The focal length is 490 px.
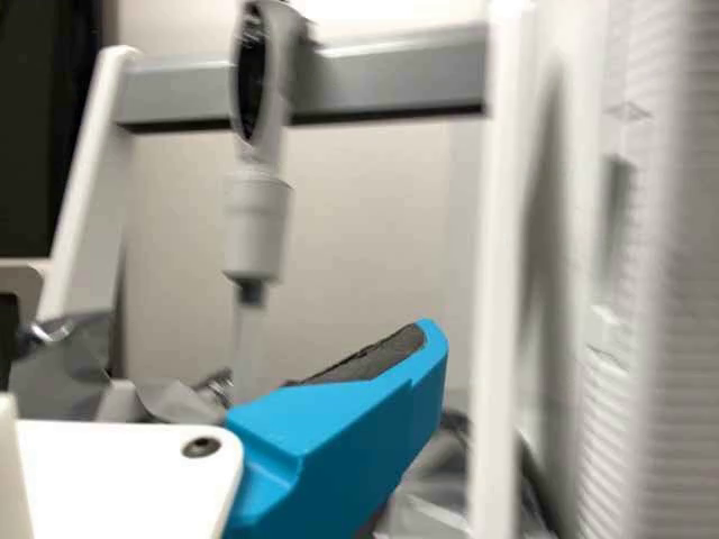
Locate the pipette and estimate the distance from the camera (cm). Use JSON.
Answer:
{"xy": [256, 167], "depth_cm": 27.0}

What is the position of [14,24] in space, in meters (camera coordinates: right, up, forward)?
(-0.724, 0.519, 1.037)

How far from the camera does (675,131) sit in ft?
0.649

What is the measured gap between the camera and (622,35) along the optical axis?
0.221 m

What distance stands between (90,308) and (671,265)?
0.332 m

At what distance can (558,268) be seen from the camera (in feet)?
0.893

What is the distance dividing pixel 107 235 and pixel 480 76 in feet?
0.865

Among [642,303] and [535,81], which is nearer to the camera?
[642,303]

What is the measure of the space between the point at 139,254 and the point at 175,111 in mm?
832

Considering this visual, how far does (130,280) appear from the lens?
1090 millimetres

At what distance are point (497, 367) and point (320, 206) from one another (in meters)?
0.745

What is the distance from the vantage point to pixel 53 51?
1.066 m

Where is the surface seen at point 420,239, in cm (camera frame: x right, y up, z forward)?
(11.2, 5.6, 88.9)

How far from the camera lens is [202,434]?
0.067 metres

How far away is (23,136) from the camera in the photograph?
105.8 centimetres

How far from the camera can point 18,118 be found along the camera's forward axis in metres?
1.052

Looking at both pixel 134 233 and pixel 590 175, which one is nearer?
pixel 590 175

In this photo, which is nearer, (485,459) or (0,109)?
(485,459)
